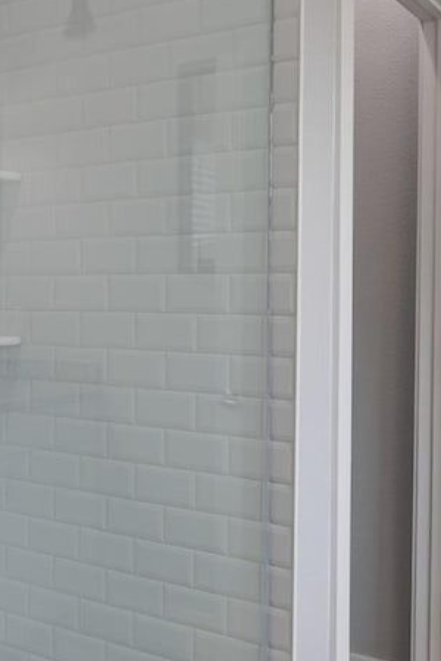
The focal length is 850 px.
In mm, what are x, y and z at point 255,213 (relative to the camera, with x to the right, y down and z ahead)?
(67, -223, 1621)

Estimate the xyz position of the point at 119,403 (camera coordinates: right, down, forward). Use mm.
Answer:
(-185, 135, 1625)

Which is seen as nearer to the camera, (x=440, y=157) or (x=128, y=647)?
(x=128, y=647)

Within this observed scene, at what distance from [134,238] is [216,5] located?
463 mm

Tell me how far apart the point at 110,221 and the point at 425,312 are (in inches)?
46.9

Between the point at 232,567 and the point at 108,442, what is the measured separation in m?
0.33

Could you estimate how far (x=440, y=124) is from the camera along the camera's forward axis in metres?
2.41

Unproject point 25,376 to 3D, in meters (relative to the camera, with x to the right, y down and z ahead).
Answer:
(-0.36, 0.09, 1.63)

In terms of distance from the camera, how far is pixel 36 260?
5.19 ft

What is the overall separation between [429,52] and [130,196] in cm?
128

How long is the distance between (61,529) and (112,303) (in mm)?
441

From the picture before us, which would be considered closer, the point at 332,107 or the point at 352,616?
the point at 332,107

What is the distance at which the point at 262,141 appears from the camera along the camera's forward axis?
5.31ft

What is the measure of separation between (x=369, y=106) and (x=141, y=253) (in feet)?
4.57

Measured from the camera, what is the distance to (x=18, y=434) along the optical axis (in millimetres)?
1665

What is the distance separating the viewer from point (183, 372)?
1.62 meters

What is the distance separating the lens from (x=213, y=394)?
1.62 metres

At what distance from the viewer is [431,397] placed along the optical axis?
2451mm

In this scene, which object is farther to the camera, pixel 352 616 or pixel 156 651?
pixel 352 616

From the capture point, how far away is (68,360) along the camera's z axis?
161 cm

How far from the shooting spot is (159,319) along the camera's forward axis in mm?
1609
